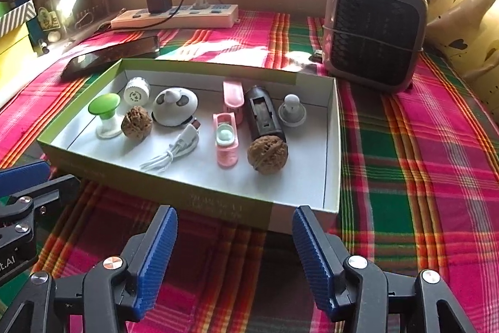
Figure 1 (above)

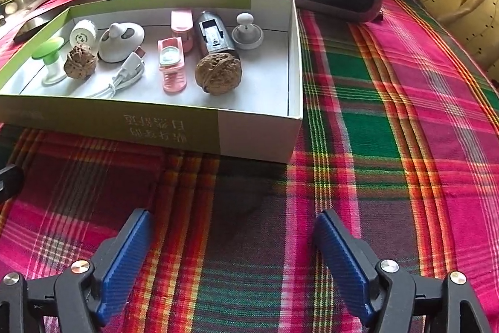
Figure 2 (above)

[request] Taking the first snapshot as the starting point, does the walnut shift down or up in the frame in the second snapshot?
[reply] Up.
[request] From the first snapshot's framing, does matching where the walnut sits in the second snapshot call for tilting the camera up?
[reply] No.
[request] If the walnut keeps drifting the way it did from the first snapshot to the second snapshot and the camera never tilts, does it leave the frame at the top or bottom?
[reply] Top.
